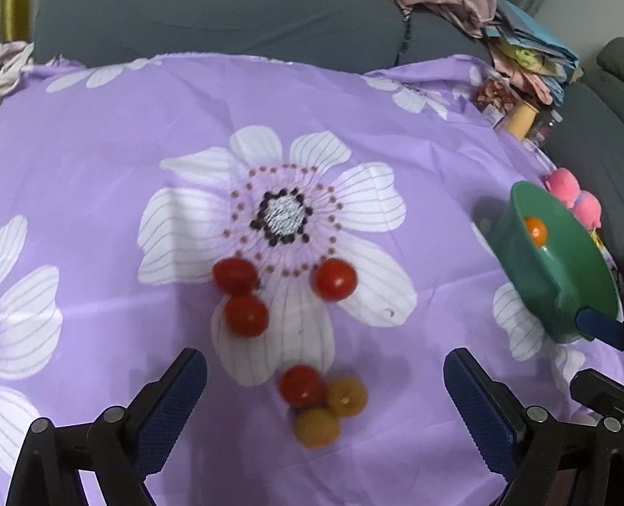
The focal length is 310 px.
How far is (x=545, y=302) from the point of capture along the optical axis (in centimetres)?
21.5

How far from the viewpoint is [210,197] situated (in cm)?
22.2

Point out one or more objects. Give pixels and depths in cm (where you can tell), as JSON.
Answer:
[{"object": "purple flowered cloth", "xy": [107, 163], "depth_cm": 23.0}, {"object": "grey sofa", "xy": [210, 10]}]

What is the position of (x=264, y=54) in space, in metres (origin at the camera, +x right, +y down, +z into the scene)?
(-0.093, -0.372, 0.479)

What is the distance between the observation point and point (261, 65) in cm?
42.9

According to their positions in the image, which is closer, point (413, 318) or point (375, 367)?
point (375, 367)

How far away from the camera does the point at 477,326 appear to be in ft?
0.741

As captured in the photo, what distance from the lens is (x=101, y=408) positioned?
12.9 cm

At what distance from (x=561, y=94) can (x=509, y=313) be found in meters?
0.873

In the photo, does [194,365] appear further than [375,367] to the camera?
No

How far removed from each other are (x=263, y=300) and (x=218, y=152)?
137 mm

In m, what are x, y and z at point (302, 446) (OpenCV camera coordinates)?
(-0.007, 0.115, 0.156)

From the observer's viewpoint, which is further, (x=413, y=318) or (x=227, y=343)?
(x=413, y=318)

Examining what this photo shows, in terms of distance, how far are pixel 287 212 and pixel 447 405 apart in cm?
19.5

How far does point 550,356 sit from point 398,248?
18.3 centimetres

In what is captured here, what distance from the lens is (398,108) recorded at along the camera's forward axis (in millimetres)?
461

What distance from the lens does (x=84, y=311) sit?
0.511 ft

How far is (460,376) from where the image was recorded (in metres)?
0.092
